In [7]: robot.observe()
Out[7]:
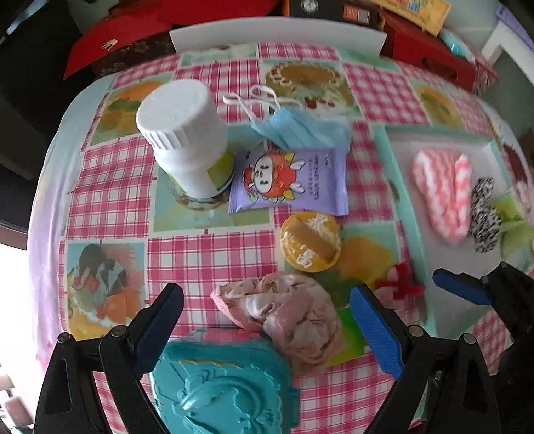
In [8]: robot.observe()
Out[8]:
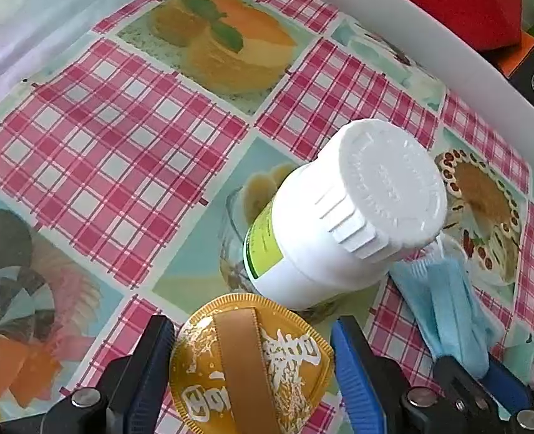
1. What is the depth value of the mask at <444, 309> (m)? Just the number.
0.212
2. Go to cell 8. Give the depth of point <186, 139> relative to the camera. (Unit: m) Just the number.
0.219
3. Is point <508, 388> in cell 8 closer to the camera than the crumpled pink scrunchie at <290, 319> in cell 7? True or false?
false
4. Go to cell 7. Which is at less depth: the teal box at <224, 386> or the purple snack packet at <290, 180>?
teal box
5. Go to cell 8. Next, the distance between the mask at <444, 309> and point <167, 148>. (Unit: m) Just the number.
0.192
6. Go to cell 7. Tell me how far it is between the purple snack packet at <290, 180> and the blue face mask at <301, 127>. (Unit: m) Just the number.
0.062
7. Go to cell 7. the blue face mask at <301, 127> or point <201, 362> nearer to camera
point <201, 362>
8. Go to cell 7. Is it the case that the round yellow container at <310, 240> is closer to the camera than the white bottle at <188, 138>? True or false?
false
